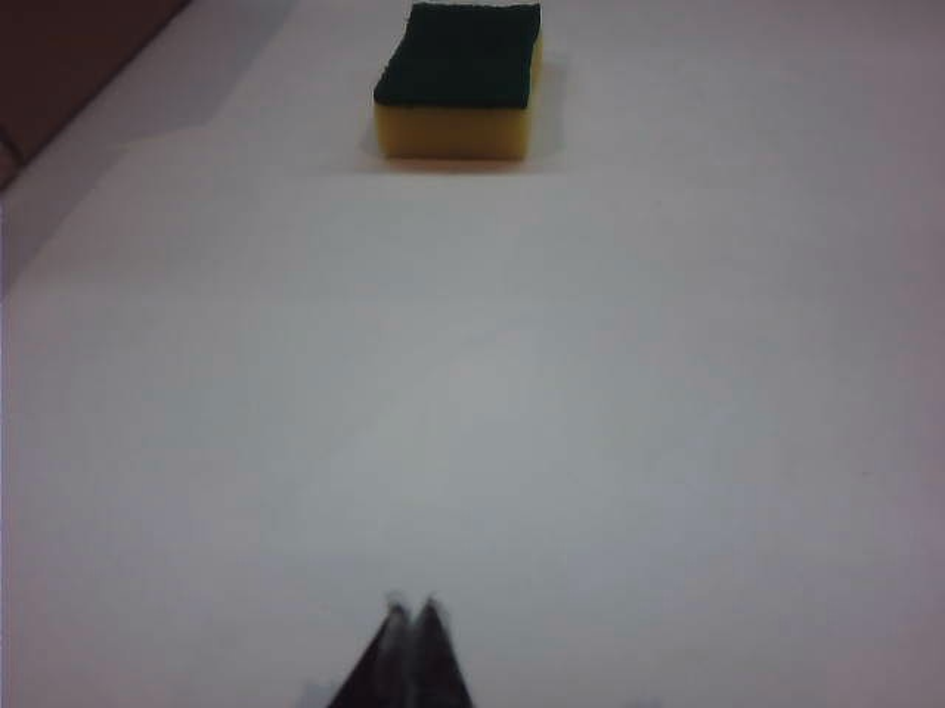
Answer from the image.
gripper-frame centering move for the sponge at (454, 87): 9 millimetres left / 24 millimetres up.
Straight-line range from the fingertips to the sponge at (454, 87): 262 millimetres.
